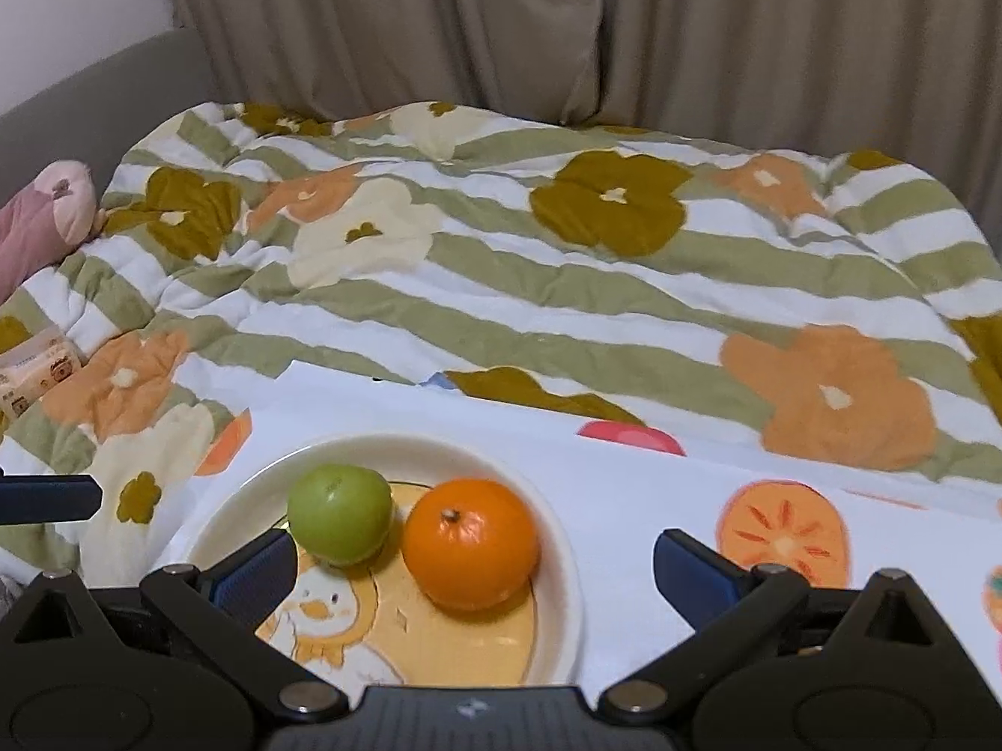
Query: How wide is the apple at (342, 508) from the gripper's point of view? I need it in m. A rough figure will do. Number only.
Result: 0.05
Query: How wide is the orange at (471, 548) from the gripper's point of view? I need it in m. A rough figure will do. Number only.
Result: 0.06
Query: Now determine: the pink pillow at (47, 220) or the plate at (409, 639), which is farther from the camera?
Result: pink pillow
Query: what depth is the apple at (342, 508) at
I need it in m. A rough figure will do. Number only.
Result: 0.26
